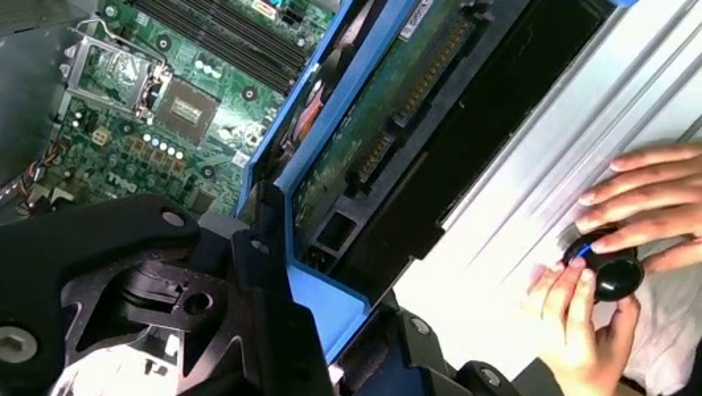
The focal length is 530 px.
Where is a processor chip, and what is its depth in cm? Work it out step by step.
Position in the image: (187, 111)
Endpoints: (163, 98), (211, 124)
Size in the image = √((211 − 163)² + (124 − 98)²) = 55 px
Physical size ≈ 4.2 cm
Depth = focal length × physical size ÷ size in the image = 530 × 4.2 ÷ 55 = 40.5 cm
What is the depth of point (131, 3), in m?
0.376
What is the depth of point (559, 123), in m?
0.434
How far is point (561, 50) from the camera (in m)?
0.107
